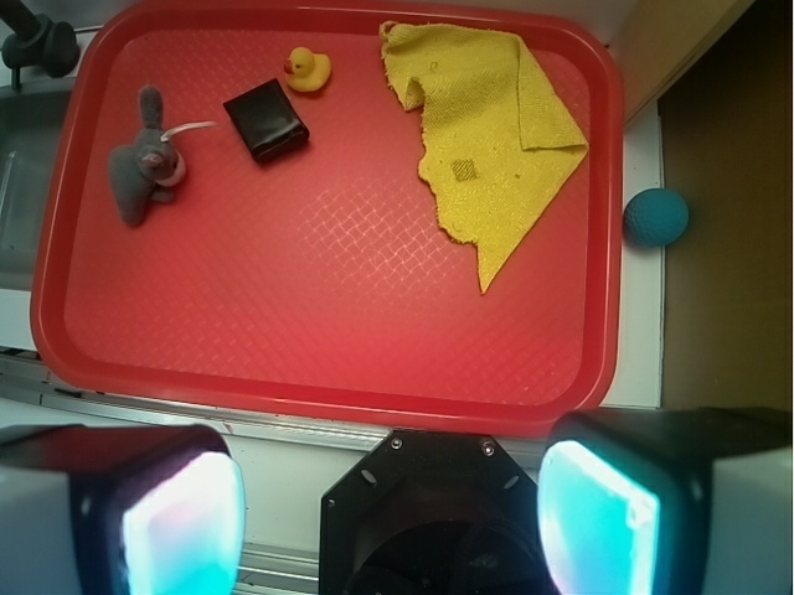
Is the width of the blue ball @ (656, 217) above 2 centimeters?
yes

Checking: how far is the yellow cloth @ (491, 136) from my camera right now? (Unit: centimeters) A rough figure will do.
29 centimeters

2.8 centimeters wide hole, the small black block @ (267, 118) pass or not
no

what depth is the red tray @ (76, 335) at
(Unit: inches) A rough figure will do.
12 inches

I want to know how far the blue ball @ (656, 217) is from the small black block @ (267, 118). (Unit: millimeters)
278 millimeters

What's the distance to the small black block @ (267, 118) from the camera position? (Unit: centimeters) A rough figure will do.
28 centimeters

